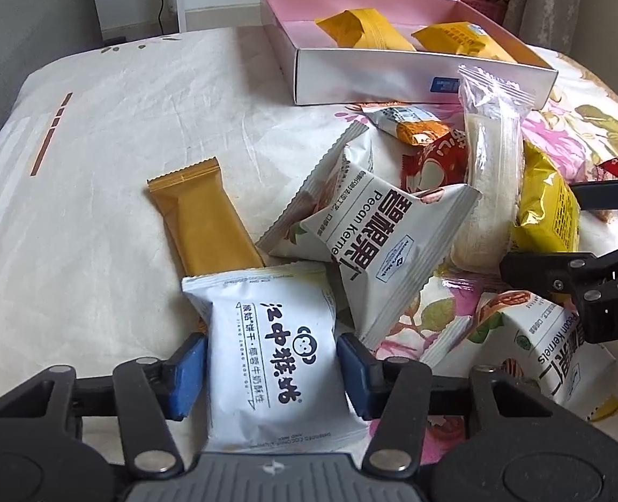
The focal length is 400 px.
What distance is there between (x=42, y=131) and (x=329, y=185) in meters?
0.236

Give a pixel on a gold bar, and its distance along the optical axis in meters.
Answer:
(206, 220), 0.195 meters

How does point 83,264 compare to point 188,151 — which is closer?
point 83,264

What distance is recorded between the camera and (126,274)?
0.180m

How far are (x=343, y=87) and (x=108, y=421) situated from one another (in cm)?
25.9

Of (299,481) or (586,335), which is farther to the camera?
(586,335)

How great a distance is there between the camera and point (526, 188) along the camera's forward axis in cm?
18.6

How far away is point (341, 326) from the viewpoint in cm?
16.7

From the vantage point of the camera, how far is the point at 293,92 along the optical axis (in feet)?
0.905

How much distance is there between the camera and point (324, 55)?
25.3cm

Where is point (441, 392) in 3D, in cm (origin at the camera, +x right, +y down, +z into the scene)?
(3.4, 3.5, 9.2)

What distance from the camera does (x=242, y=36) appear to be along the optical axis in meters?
0.362

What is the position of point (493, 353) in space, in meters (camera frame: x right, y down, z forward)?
(0.071, 0.039, 0.138)

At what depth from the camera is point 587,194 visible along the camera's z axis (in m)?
0.212

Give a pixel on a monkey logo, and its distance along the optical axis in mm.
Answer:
(304, 345), 141 mm

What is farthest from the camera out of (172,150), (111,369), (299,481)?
(172,150)

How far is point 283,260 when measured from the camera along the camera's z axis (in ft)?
0.615

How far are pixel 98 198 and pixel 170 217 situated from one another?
53mm

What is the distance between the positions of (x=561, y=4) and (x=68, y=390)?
117.1cm
